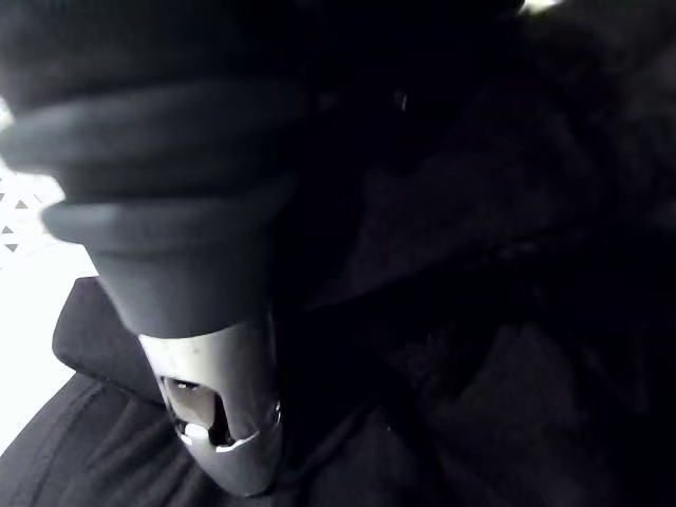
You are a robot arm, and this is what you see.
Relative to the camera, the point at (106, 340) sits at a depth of 8.7 centimeters.
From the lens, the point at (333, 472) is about 8.7 centimeters away.
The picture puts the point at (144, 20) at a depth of 3.8 centimeters.
